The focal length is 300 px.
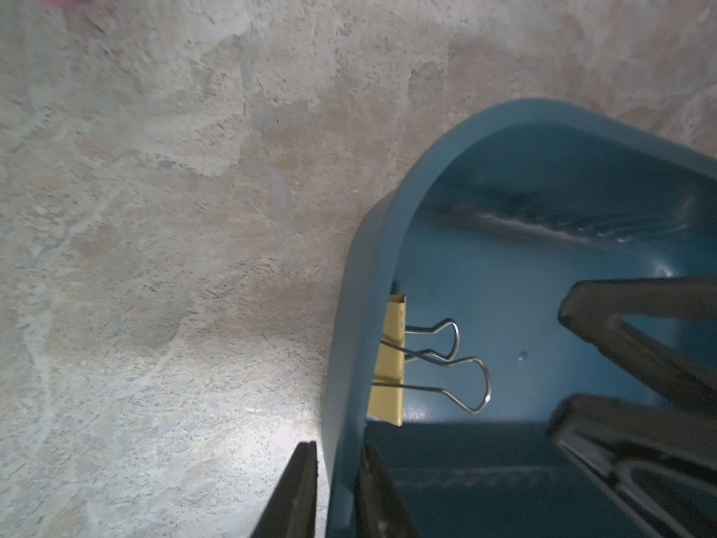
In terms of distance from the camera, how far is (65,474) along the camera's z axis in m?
0.11

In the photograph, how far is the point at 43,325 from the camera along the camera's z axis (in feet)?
0.33

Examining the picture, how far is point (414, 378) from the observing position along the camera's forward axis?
14.9 cm

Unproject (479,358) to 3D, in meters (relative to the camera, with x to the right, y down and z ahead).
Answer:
(0.063, 0.044, 0.160)

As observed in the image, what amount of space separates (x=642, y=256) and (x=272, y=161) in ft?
0.72

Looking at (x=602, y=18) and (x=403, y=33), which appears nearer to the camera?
(x=403, y=33)

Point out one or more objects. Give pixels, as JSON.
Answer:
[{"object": "storage box", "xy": [362, 279]}]

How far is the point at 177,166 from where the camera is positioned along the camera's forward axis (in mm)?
109

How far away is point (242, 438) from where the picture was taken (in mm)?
127

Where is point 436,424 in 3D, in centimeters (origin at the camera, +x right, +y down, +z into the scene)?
(3.9, 7.4, 15.4)

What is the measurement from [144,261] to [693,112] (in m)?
0.29

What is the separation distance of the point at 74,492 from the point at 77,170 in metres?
0.12

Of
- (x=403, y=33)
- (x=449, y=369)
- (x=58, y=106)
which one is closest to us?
(x=58, y=106)

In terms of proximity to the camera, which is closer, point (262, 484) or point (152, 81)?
point (152, 81)

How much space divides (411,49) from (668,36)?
0.15 meters

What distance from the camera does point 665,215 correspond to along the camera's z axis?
6.12 inches

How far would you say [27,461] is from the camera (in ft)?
0.34

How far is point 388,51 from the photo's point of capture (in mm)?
128
